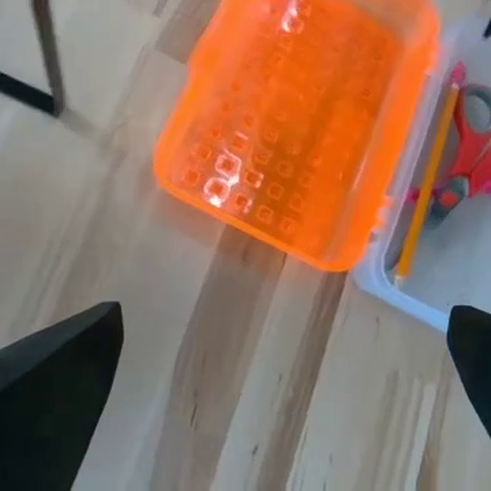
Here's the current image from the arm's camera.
fingertips to the red-handled scissors, forward component along the tool axis only?
22.3 cm

How far left/right must the TCP travel to sit in line with the red-handled scissors?
right 15.7 cm

up or down, tool frame, gripper line to the pencil, how far
up 6.3 cm

Where along the depth axis is the pencil, counting from the camera?
33.8 cm

